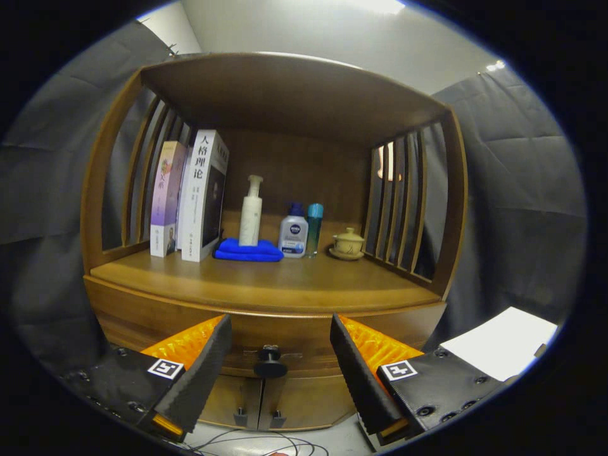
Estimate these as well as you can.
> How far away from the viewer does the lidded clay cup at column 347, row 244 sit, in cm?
It's roughly 49.5 cm from the lens.
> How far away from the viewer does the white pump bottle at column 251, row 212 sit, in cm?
It's roughly 43.0 cm from the lens.
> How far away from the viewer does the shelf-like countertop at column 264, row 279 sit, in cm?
It's roughly 29.1 cm from the lens.
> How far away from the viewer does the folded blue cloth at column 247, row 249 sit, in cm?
It's roughly 38.0 cm from the lens.
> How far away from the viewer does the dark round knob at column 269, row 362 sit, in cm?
It's roughly 16.9 cm from the lens.
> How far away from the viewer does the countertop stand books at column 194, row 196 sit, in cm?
It's roughly 30.7 cm from the lens.
